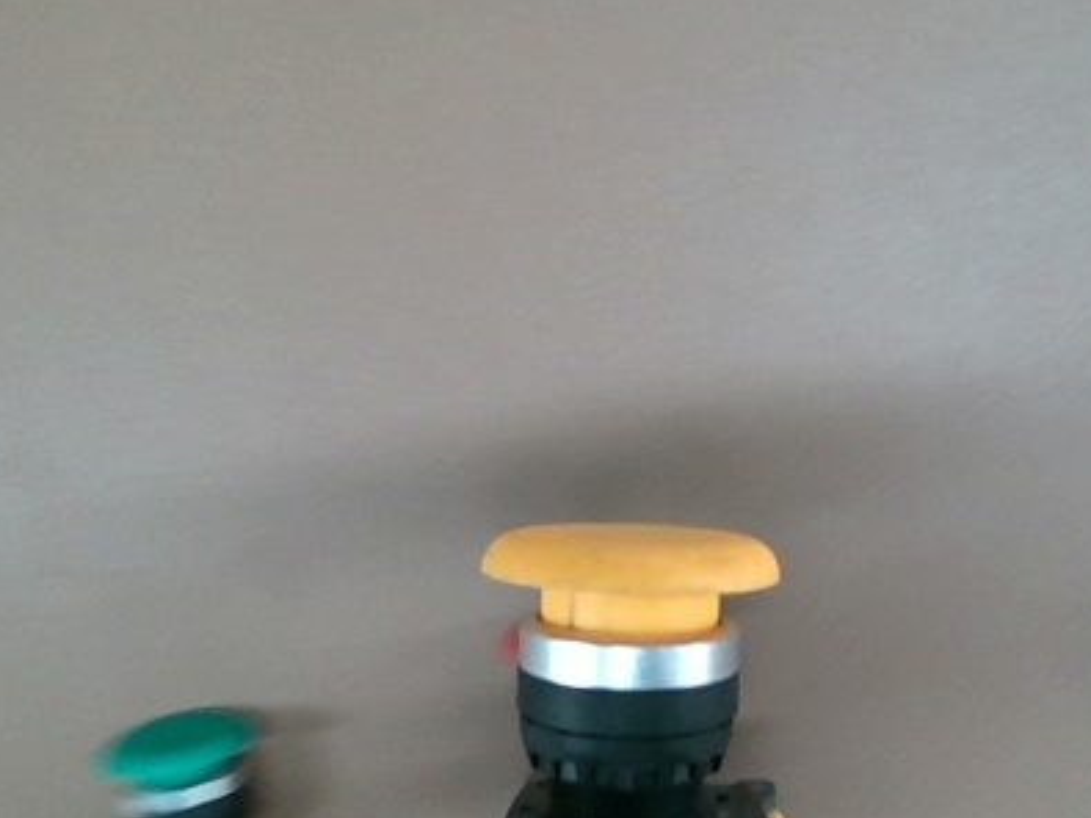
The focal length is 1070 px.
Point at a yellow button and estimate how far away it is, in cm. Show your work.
Pixel: (644, 581)
Endpoints: (484, 573), (765, 587)
Size in pixels = √((765 - 484)² + (587 - 573)²) = 281 px
True size ≈ 3.9 cm
Depth = focal length · true size / size in pixels = 1070 · 3.9 / 281 = 14.9 cm
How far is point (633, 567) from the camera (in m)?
0.141
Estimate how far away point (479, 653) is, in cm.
30.8
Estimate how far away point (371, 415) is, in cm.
30.0
